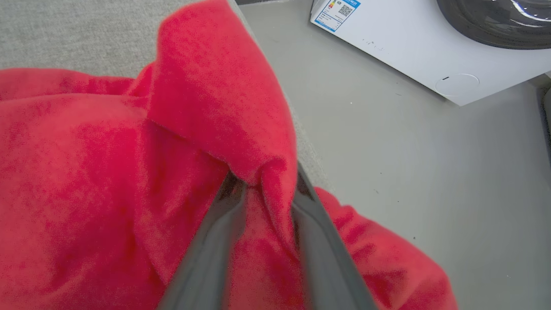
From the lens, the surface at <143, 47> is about 136 millimetres away.
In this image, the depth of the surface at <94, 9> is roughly 131 millimetres.
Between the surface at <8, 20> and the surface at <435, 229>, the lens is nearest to the surface at <8, 20>.
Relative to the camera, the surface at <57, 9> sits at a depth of 122 millimetres.
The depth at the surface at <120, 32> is 133 millimetres.
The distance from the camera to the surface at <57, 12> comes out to 121 millimetres.
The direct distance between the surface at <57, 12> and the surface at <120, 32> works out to 33 millimetres.
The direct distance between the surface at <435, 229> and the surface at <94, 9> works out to 874 millimetres.
